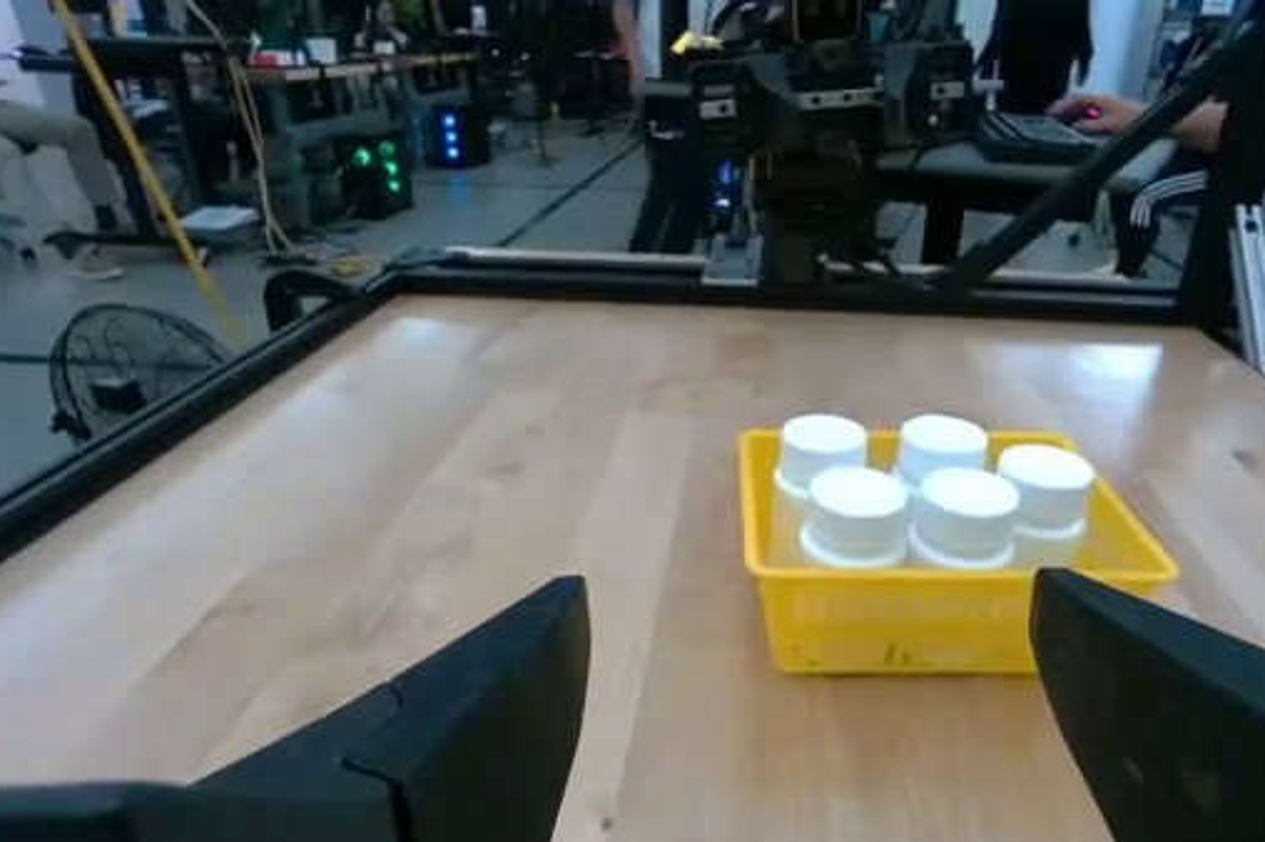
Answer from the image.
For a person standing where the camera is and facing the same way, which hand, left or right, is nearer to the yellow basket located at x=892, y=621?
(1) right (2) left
1
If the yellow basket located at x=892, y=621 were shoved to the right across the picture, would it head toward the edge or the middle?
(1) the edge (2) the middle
1
